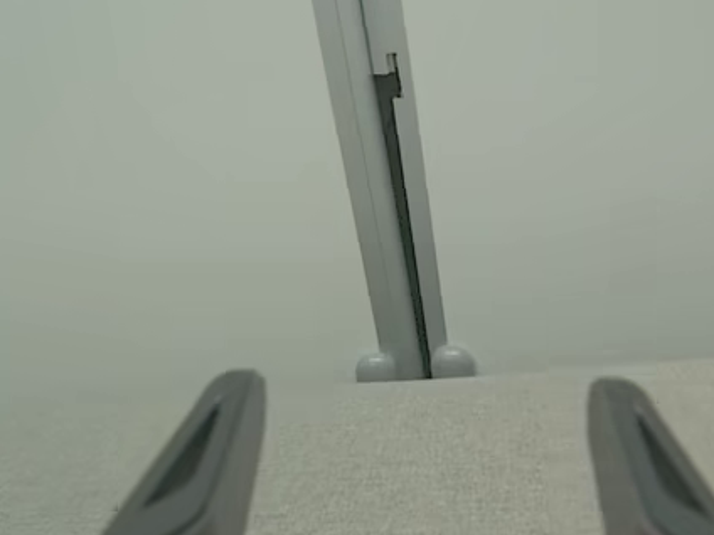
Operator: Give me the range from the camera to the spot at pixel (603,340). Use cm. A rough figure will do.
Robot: 70
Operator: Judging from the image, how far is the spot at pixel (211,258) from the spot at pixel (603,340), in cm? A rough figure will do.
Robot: 36
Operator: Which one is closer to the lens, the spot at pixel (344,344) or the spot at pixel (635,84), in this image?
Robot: spot at pixel (635,84)
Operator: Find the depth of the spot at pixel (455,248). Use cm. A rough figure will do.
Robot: 70
